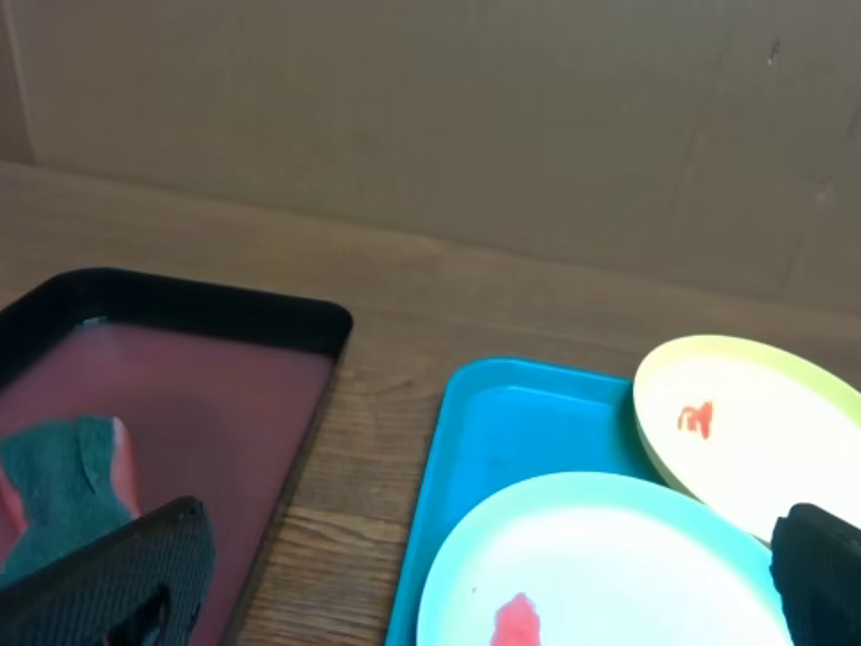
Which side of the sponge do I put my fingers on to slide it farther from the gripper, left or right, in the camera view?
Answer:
Right.
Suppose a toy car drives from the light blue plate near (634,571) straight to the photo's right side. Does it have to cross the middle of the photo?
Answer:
No.
